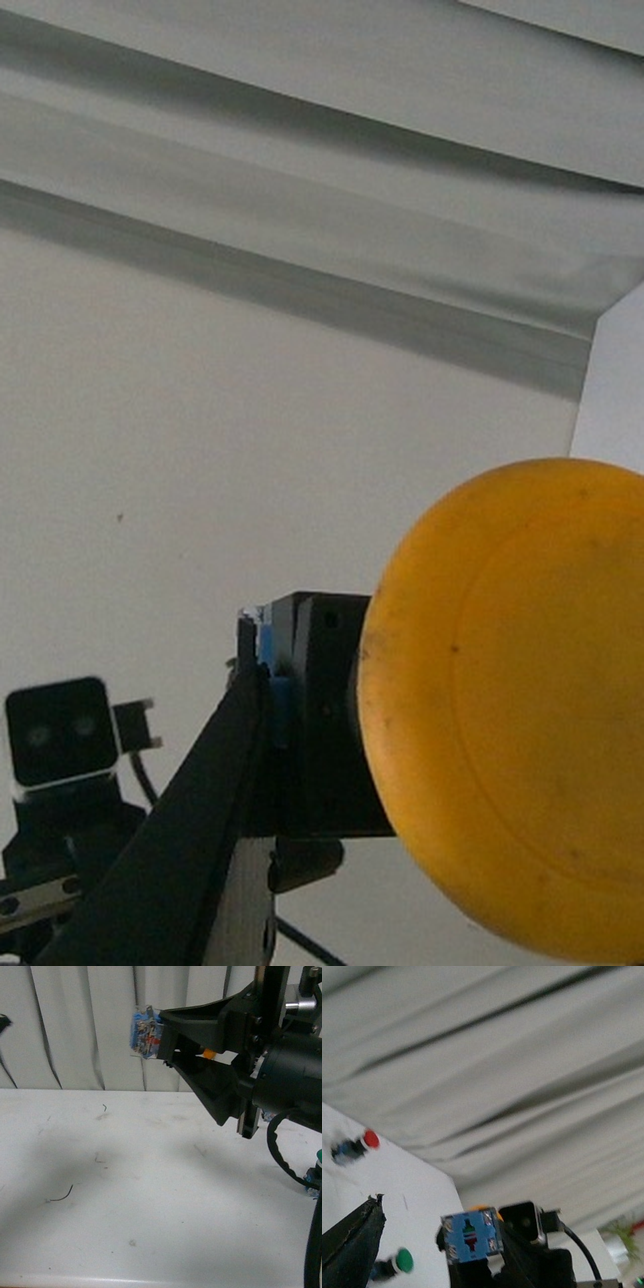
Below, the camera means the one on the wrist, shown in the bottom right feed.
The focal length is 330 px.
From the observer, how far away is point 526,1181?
46.44 inches

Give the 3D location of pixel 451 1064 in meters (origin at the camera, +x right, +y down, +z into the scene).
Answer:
(-0.060, -0.117, 0.622)

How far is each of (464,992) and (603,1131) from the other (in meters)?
0.77

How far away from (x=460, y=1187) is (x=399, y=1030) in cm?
67.1

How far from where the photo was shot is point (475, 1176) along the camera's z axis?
1.05 metres

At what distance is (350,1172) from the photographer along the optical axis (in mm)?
600

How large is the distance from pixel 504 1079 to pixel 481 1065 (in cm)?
8.0

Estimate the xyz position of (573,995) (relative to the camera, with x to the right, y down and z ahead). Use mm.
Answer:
(157, -230, 578)

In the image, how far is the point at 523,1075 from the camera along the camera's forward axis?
732 mm

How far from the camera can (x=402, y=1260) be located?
1.595 feet

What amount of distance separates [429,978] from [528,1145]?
655mm

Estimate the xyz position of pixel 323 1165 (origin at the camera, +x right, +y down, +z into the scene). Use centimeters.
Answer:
(-26.3, 6.4, 54.2)

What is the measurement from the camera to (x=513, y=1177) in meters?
1.12

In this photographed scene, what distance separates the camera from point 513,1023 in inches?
23.11

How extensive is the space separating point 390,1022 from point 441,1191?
0.57m

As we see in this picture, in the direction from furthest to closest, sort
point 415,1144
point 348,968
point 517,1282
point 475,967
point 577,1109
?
1. point 577,1109
2. point 415,1144
3. point 475,967
4. point 348,968
5. point 517,1282

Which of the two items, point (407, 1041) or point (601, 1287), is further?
point (407, 1041)

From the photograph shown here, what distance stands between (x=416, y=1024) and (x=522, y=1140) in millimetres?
521

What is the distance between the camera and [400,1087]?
634mm

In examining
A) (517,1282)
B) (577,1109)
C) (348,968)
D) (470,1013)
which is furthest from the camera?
(577,1109)

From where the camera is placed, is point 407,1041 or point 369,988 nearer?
point 369,988

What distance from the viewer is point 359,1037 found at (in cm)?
48.6
